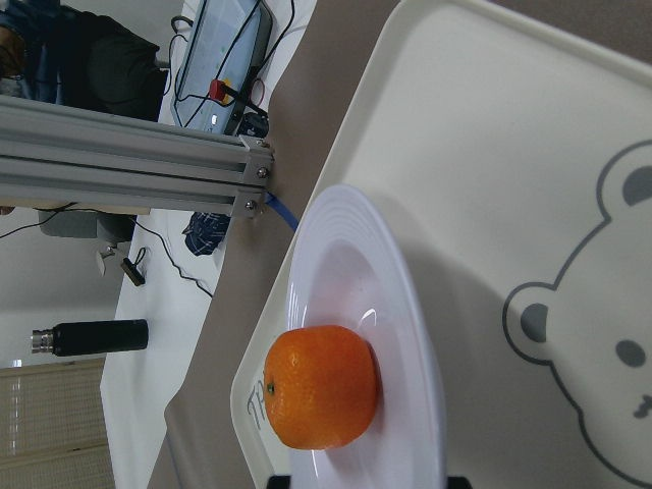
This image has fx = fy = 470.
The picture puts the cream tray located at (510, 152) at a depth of 220 millimeters.
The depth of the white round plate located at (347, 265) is 247 millimeters.
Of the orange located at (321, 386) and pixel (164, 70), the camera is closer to the orange located at (321, 386).
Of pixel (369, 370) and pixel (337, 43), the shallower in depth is pixel (369, 370).
